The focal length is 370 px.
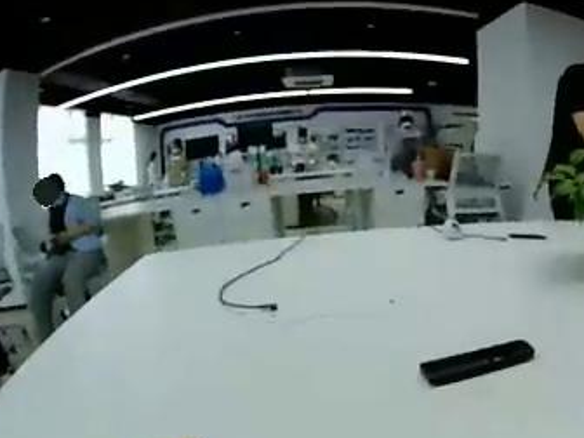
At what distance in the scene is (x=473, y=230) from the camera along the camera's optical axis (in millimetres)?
1023

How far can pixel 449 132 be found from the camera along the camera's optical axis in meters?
5.542

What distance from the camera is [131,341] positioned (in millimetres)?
567

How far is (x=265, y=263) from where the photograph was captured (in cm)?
91.9

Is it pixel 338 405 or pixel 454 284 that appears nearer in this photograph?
pixel 338 405

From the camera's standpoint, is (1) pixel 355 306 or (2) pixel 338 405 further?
(1) pixel 355 306

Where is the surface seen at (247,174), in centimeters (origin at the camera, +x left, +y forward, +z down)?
(43.6, 350.5, -42.1)

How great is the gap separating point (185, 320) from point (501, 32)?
355.7cm

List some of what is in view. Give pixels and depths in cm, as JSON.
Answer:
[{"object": "black remote", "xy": [477, 362], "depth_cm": 36.3}, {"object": "white desk", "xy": [338, 431], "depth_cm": 31.3}]

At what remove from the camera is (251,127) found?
18.607 ft

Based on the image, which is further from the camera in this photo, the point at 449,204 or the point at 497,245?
the point at 449,204

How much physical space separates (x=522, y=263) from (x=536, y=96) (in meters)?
2.557

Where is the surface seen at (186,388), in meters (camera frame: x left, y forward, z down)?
(0.146, 0.420, 0.202)

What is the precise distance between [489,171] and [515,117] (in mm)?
620

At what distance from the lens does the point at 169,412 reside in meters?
0.373

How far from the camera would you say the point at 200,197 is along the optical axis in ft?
10.285

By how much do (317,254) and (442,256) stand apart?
1.030 ft

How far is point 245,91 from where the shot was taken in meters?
5.760
